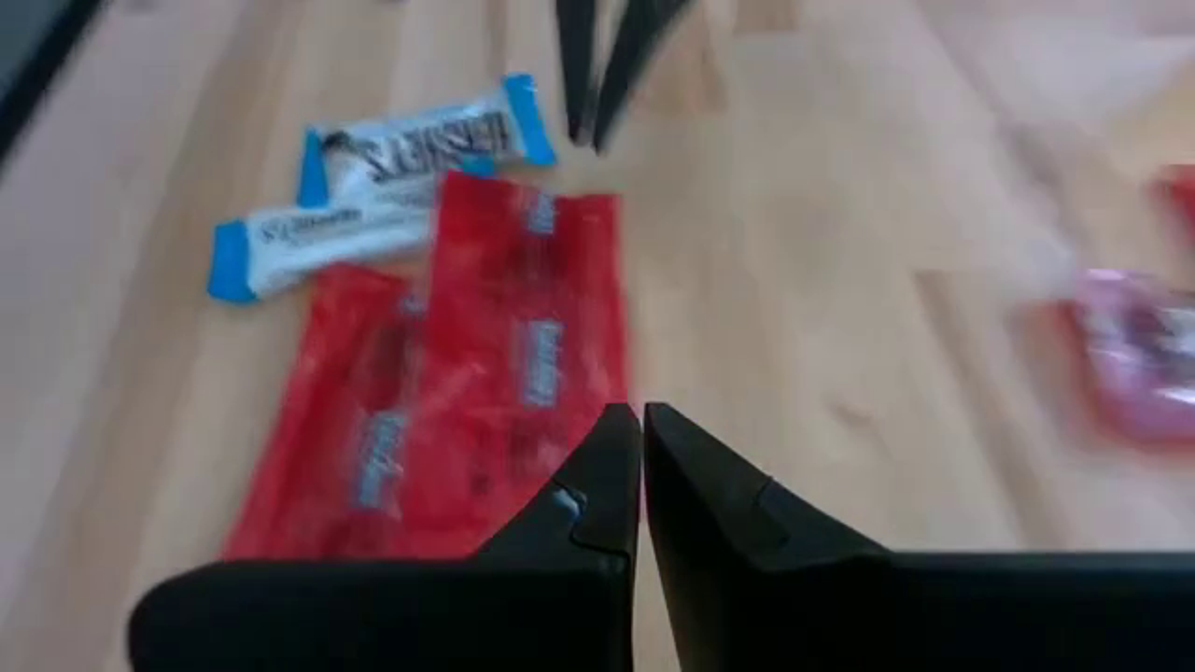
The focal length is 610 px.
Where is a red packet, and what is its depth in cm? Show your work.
Position in the image: (525, 353)
Opposite edges: (420, 362), (625, 392)
Size in pixels = sqrt((625 - 420)**2 + (392 - 362)**2) = 207 px
Physical size ~ 5.7 cm
Distance from the camera = focal length * physical size / size in pixels = 610 * 5.7 / 207 = 16.8 cm
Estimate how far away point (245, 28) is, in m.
0.267
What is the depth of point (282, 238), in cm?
18.8
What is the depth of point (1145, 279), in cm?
18.6
